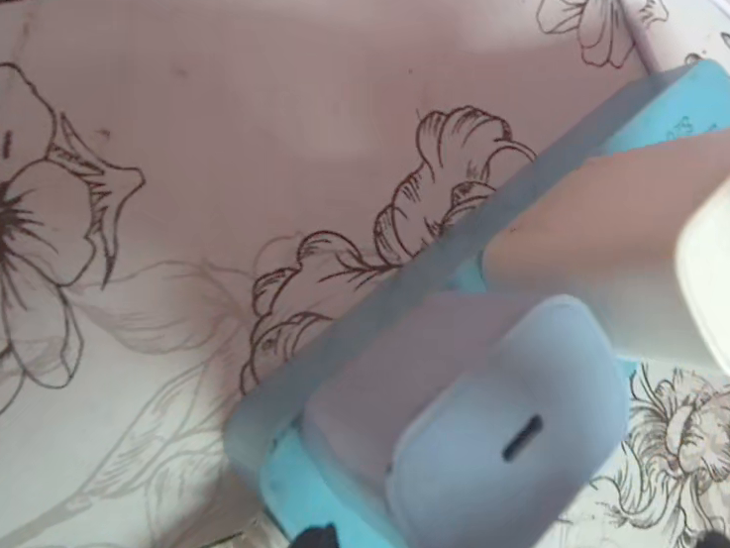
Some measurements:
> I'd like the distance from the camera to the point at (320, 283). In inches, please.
6.5 inches or so.
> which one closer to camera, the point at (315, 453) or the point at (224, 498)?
Going with the point at (315, 453).
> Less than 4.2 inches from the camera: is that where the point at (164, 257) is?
Nope.
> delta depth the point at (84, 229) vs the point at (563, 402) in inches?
Just about 1.8 inches.
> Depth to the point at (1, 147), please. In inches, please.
I'd estimate 5.7 inches.
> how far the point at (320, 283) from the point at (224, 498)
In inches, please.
Just about 1.8 inches.
